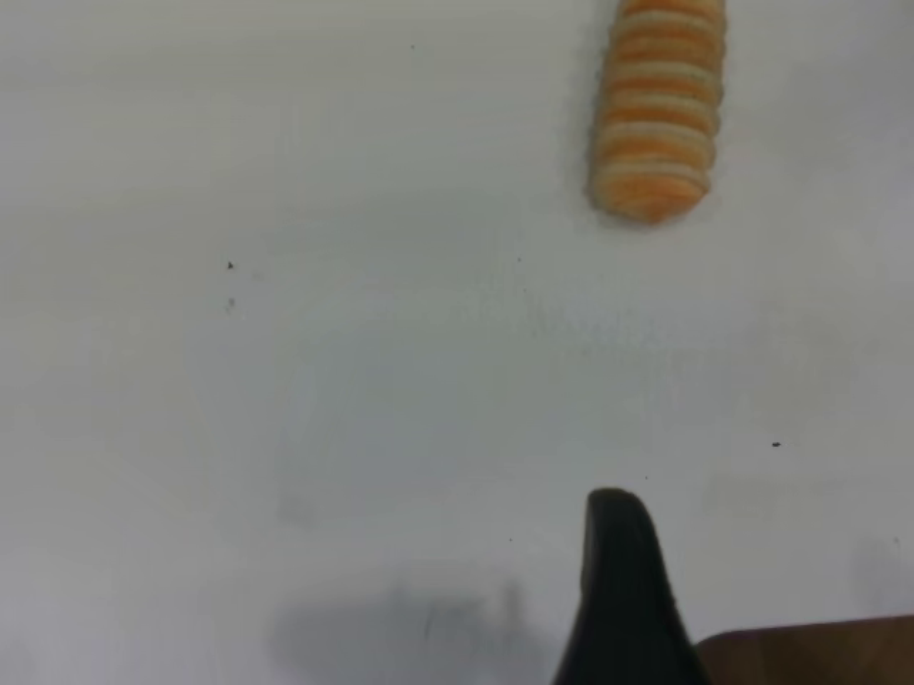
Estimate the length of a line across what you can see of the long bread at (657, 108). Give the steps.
True span: about 6.3 cm
Endpoints: (598, 101), (718, 116)
Span in the image = sqrt((718 - 598)^2 + (116 - 101)^2) = 121 px
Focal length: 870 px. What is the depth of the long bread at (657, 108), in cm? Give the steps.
Depth = focal length * true span / span in the image = 870 * 6.3 / 121 = 45.3 cm
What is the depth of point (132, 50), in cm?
49.8
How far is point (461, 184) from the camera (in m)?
0.482
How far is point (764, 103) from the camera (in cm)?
49.8
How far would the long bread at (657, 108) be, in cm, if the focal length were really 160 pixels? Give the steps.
Depth = focal length * true span / span in the image = 160 * 6.3 / 121 = 8.3 cm
